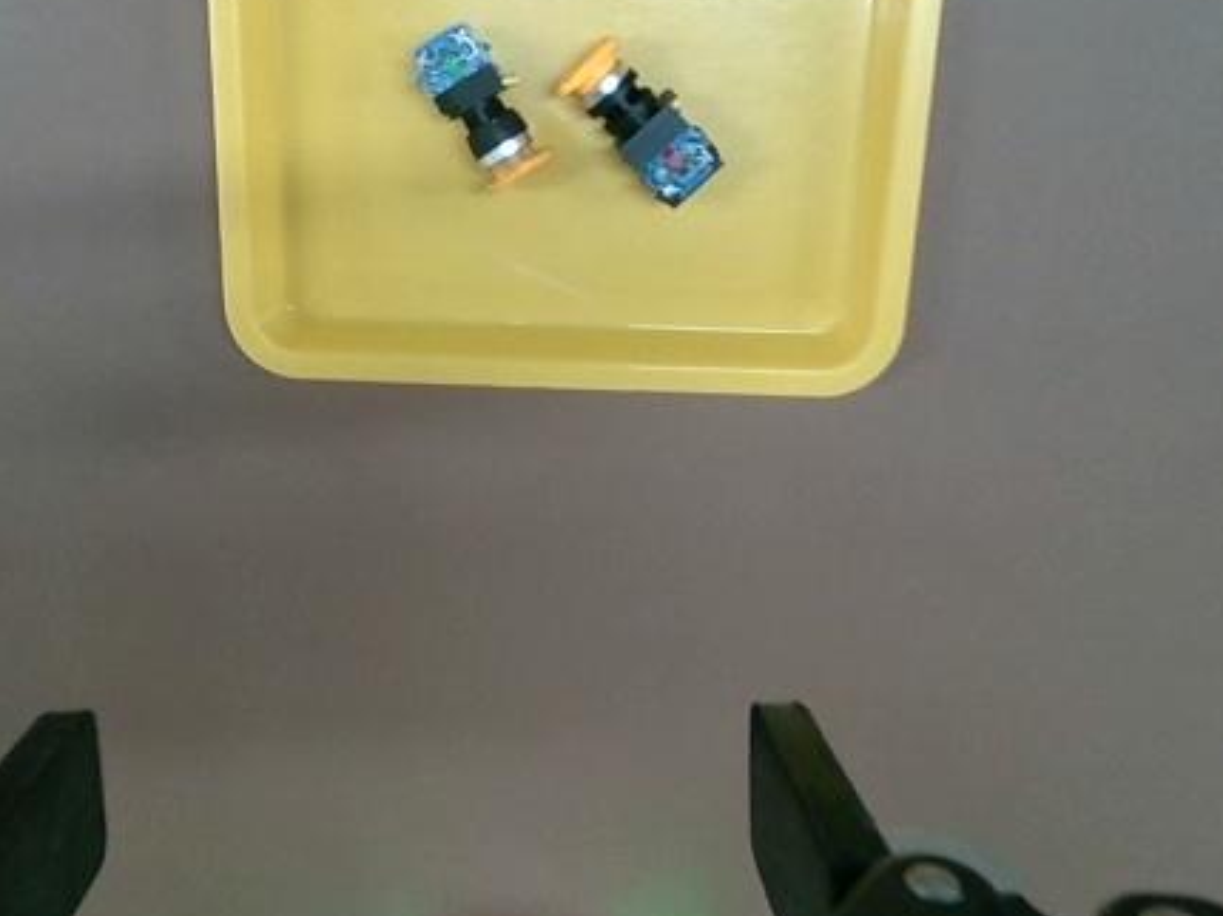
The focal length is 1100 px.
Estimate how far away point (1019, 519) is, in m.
0.574
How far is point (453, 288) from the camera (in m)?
0.566
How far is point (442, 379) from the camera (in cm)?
55.2
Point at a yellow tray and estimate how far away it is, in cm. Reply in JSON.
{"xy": [231, 95], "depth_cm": 52.2}
